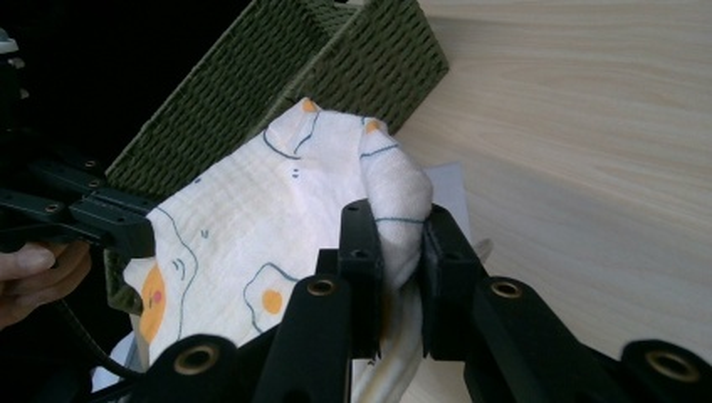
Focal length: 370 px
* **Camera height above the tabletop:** 10 inches
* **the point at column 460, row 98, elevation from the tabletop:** 0 inches
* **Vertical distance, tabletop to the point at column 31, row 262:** 8 inches
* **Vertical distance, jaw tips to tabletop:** 7 inches
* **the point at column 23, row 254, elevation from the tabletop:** 8 inches
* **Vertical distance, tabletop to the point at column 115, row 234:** 8 inches
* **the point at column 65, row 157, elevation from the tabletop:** 9 inches
